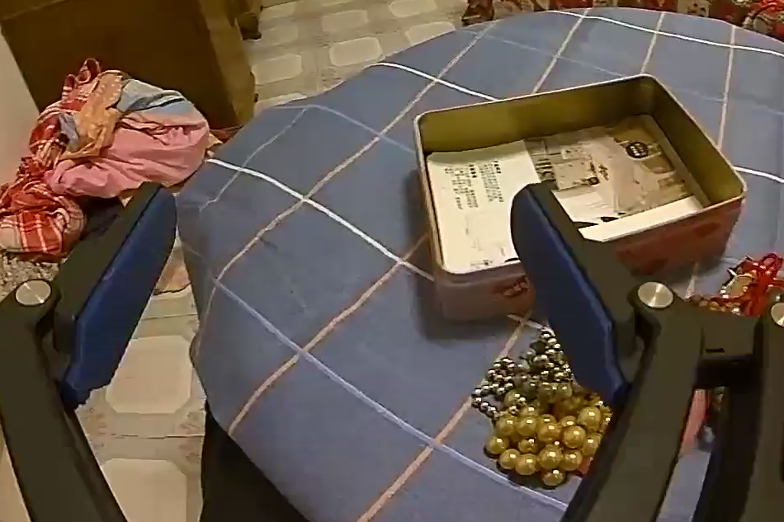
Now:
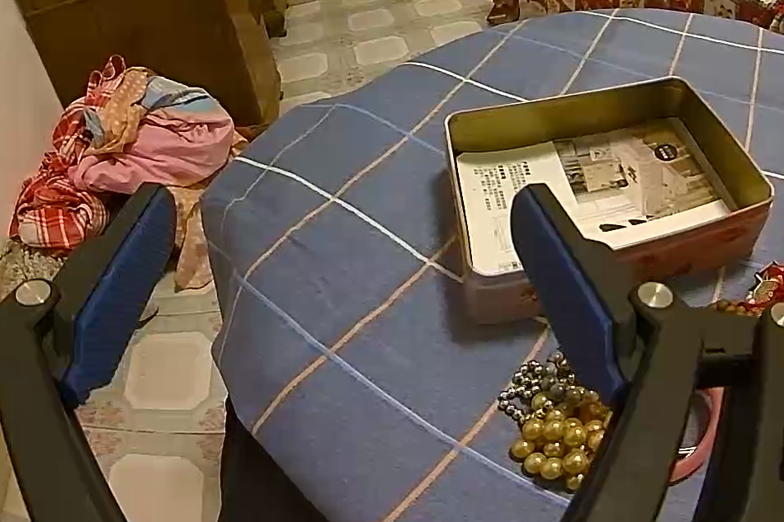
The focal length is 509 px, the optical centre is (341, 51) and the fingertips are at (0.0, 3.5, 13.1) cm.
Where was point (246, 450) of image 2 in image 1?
[224, 451]
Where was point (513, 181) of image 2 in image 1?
[484, 179]
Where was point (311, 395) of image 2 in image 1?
[286, 394]
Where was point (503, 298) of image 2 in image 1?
[475, 295]
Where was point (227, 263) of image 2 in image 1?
[202, 265]
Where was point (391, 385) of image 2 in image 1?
[365, 383]
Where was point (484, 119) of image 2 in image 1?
[455, 118]
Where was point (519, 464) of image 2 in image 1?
[494, 461]
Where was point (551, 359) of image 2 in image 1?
[524, 356]
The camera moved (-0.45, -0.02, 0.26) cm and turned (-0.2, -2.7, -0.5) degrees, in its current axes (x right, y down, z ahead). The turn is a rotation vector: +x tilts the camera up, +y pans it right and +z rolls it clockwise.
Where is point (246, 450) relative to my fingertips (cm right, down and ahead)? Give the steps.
Same point in image 1: (224, 451)
Lens distortion: too large to triangulate
Estimated depth ≈ 22.9 cm
Right of the camera ≈ -5.6 cm
Down from the camera ≈ 23.7 cm
Offset = (right, down, depth) - fingertips = (-5.6, 23.7, 22.9) - (0.0, 3.5, 13.1) = (-5.6, 20.2, 9.8) cm
Between the fingers? no
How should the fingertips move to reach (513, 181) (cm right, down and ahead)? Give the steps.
Same point in image 1: (484, 179)
Lens distortion: small
Without the rotation = (484, 179) rotated by (0.2, 2.7, 0.5) degrees = (509, 180)
Parallax in x = 509 - 513 = -4 px, too small to triangulate
Estimated depth ≈ 35.4 cm
Right of the camera ≈ 12.8 cm
Down from the camera ≈ 9.6 cm
Offset = (right, down, depth) - fingertips = (12.8, 9.6, 35.4) - (0.0, 3.5, 13.1) = (12.8, 6.1, 22.3) cm
Between the fingers? no
